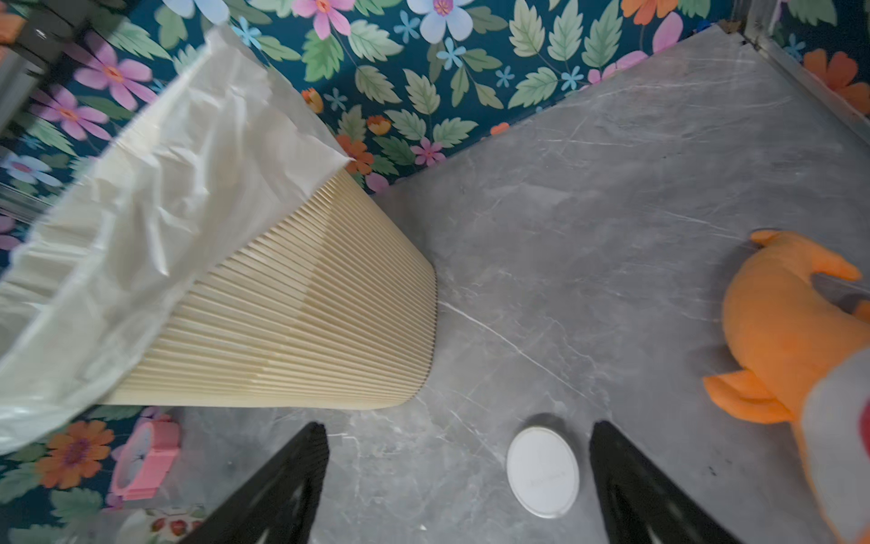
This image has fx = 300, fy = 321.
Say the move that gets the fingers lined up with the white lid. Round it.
Right: 8 cm, then down: 18 cm.

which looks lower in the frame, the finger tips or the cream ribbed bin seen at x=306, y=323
The finger tips.

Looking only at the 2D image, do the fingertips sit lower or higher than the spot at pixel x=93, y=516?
Higher.

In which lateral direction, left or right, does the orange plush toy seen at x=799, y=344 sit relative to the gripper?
Right.

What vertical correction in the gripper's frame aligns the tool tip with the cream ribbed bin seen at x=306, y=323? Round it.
Down: 5 cm.

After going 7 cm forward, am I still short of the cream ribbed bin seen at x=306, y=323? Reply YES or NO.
YES.

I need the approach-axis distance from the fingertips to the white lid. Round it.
11 cm.

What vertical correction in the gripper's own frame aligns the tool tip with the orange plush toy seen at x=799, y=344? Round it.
Down: 4 cm.

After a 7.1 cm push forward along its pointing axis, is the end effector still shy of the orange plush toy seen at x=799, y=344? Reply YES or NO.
YES.

